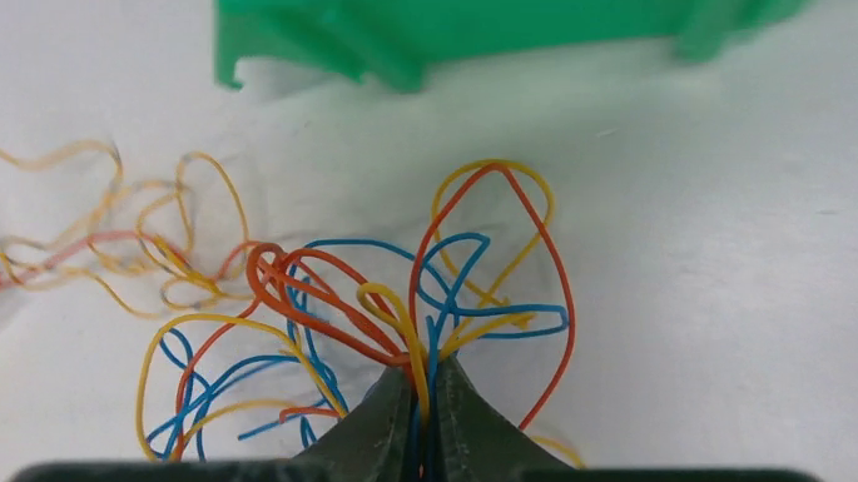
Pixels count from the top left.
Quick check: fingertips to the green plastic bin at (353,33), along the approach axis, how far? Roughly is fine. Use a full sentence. The fingertips would come level with the green plastic bin after a forward move of 4 centimeters.
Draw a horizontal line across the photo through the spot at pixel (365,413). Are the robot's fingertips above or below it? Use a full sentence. The robot's fingertips appear above the spot at pixel (365,413) in the photo.
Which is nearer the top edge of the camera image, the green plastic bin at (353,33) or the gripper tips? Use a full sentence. The green plastic bin at (353,33) is closer to the top edge than the gripper tips.
